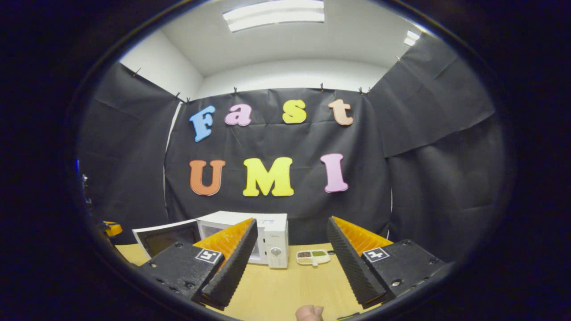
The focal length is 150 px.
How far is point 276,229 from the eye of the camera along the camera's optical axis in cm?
49.0

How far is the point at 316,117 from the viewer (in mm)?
1066

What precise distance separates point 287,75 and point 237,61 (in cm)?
95.7

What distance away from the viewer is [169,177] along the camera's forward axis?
0.868 meters

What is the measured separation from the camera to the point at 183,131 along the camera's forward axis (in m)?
0.994

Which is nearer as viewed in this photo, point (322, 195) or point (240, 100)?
point (322, 195)

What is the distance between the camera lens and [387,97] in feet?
2.594

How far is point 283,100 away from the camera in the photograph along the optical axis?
1094 mm

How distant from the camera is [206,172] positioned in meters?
0.952

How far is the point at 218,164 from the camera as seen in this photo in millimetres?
975

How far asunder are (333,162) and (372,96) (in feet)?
2.687

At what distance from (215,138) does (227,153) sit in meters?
0.184

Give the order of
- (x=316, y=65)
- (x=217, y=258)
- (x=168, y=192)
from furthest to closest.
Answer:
(x=316, y=65), (x=168, y=192), (x=217, y=258)

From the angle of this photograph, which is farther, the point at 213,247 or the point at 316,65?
the point at 316,65

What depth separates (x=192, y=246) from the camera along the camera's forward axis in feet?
0.215

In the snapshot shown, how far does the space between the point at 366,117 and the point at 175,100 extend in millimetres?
1777

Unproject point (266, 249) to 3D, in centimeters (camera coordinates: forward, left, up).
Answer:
(47.2, 8.2, -39.4)

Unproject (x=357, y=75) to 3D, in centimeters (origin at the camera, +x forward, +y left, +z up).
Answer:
(142.8, -96.5, 136.7)

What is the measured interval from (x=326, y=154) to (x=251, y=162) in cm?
54.1

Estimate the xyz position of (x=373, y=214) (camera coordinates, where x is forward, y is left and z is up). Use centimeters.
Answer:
(86.2, -64.5, -43.9)

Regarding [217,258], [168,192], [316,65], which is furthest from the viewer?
[316,65]

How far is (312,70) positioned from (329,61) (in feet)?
1.500
